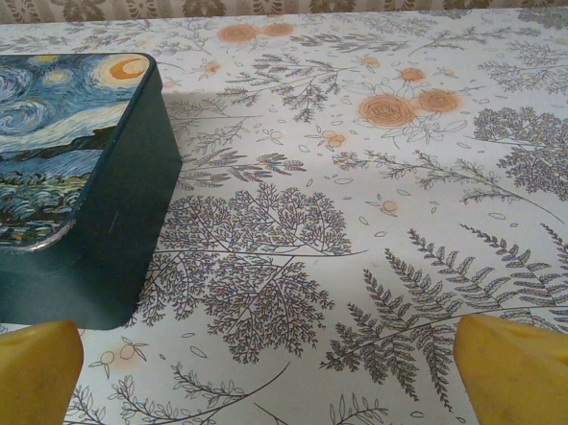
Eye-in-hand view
Distance, please: fingertips to the starry-night tin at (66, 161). -> 11.0 centimeters
